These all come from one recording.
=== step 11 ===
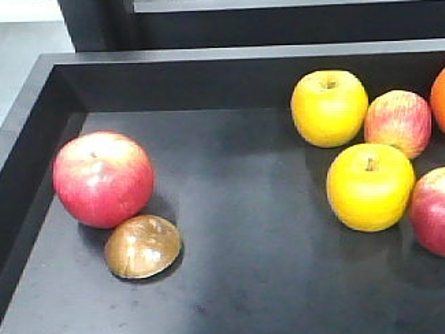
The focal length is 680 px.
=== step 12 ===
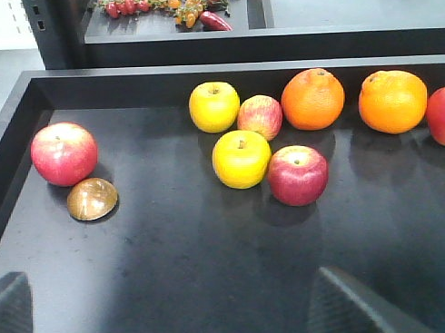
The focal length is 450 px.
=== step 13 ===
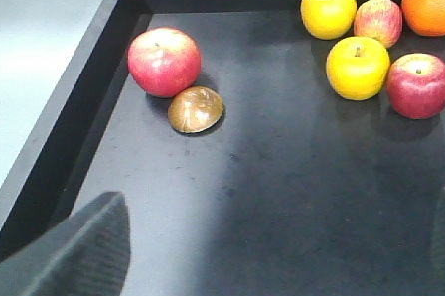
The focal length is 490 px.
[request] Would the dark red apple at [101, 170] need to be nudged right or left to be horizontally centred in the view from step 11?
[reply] right
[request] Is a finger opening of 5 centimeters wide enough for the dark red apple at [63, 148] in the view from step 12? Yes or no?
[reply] no
